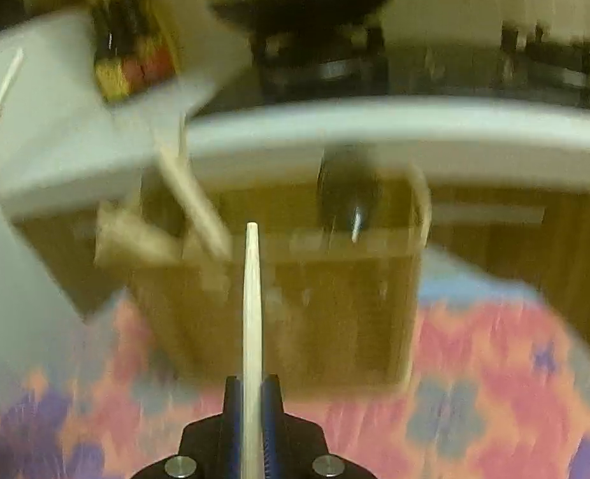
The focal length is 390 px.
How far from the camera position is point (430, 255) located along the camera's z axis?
0.374 meters

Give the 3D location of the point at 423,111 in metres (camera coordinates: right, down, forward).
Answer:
(0.135, -0.136, 0.380)

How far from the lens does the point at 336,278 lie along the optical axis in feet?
0.631

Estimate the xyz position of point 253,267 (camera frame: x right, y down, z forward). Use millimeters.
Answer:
(-15, 10, 138)

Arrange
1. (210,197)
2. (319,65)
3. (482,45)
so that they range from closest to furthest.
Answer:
(210,197)
(319,65)
(482,45)

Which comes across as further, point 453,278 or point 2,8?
point 2,8

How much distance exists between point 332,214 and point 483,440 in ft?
0.600

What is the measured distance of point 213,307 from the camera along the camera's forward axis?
8.77 inches

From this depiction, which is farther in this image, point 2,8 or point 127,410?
point 2,8

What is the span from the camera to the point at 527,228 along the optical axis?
15.15 inches

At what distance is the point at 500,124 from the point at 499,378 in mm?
236

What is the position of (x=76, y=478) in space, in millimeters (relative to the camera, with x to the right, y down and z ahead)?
(-173, 187, 233)

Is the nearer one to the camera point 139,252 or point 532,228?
point 139,252

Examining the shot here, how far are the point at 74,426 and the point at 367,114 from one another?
1.354ft

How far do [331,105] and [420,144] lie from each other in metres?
0.127

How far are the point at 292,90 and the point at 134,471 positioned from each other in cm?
47.7

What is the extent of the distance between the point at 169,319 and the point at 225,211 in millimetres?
81

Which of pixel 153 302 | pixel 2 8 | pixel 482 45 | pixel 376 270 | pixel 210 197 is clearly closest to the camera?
pixel 376 270

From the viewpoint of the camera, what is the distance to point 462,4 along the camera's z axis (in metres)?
0.708

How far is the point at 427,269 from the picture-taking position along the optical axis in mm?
356

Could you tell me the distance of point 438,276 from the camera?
0.345 meters

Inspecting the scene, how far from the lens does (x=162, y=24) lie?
2.663 ft

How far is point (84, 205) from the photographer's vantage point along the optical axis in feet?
1.593
